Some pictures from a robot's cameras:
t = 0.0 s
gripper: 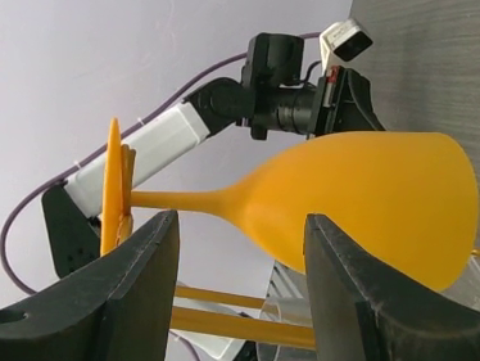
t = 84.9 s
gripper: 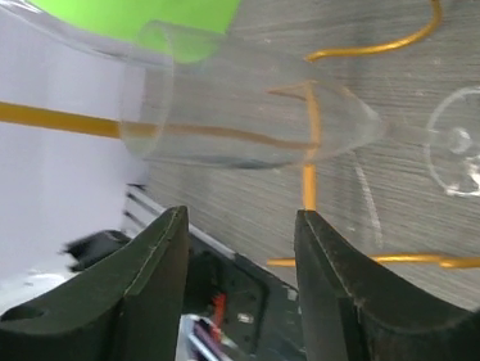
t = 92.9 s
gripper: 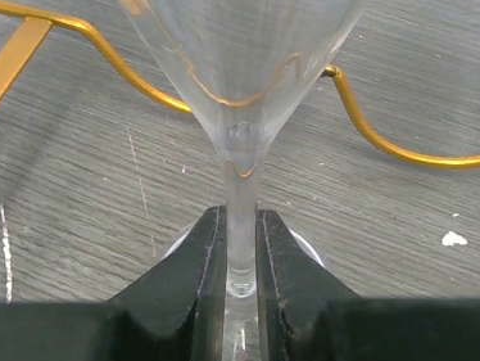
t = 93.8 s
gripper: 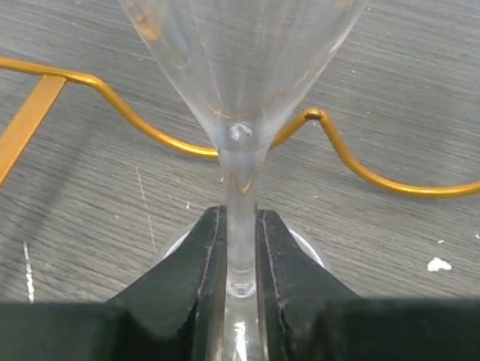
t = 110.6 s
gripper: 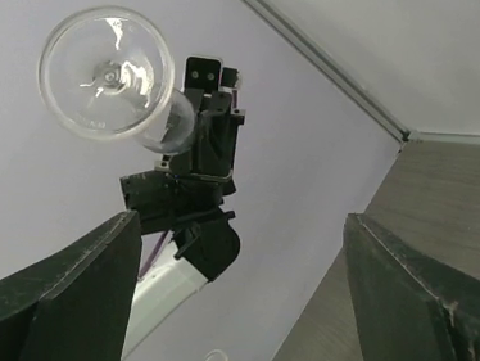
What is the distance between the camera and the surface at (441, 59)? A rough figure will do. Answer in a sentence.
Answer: The camera is separated from the surface at (441, 59) by 807 mm.
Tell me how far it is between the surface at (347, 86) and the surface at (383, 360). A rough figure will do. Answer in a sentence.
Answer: distance from the surface at (347, 86) to the surface at (383, 360) is roughly 1016 mm
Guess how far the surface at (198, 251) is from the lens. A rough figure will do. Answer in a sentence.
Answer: The surface at (198, 251) is at a depth of 586 mm.
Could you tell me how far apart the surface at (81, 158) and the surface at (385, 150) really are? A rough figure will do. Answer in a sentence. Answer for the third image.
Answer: A straight line from the surface at (81, 158) to the surface at (385, 150) would be 133 mm long.
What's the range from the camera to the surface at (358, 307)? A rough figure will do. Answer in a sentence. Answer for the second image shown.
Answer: Relative to the camera, the surface at (358, 307) sits at a depth of 77 mm.
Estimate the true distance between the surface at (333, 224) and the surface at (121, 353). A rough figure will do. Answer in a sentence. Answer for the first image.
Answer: Between the surface at (333, 224) and the surface at (121, 353), the distance is 66 mm.
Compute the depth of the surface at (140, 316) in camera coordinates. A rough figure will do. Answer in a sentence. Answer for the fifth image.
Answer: The depth at the surface at (140, 316) is 605 mm.
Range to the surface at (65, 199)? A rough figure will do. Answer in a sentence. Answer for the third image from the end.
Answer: The surface at (65, 199) lies at roughly 204 mm from the camera.
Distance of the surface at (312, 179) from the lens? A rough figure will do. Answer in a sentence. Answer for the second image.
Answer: From the lens, the surface at (312, 179) is about 359 mm away.
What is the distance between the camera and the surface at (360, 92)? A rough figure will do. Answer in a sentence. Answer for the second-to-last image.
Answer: The surface at (360, 92) has a depth from the camera of 292 mm.
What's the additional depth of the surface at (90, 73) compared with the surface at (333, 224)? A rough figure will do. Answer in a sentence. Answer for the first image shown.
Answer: The surface at (90, 73) sits deeper in the scene than the surface at (333, 224), by 722 mm.
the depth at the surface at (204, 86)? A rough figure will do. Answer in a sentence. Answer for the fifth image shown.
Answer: The depth at the surface at (204, 86) is 573 mm.
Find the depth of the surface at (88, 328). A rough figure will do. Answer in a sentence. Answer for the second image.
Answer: The z-distance from the camera to the surface at (88, 328) is 63 mm.
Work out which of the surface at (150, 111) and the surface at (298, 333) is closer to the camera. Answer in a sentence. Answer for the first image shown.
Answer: For the surface at (150, 111) versus the surface at (298, 333), closer to the camera is the surface at (298, 333).
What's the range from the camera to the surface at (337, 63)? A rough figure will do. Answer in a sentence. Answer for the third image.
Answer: From the look of it, the surface at (337, 63) is 268 mm from the camera.
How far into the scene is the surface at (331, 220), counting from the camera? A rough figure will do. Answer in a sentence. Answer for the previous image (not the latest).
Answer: The surface at (331, 220) sits 237 mm from the camera.
